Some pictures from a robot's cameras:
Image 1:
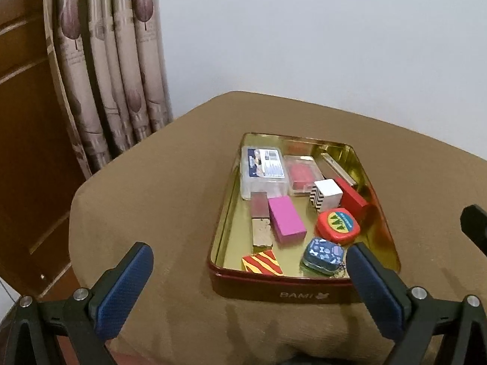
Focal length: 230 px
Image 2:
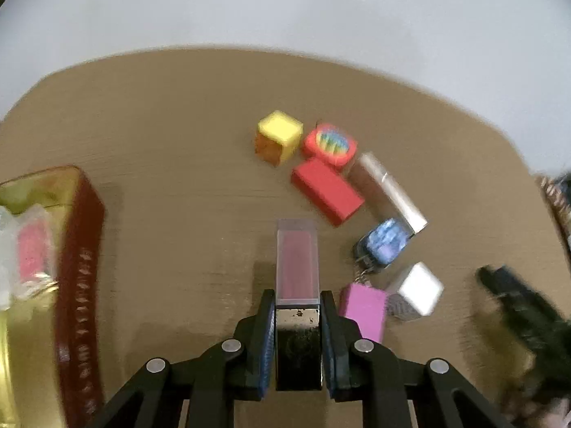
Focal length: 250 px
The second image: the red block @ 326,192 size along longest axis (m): 0.062
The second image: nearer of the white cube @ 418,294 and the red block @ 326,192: white cube
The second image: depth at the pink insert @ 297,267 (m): 0.119
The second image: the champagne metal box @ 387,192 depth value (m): 0.202
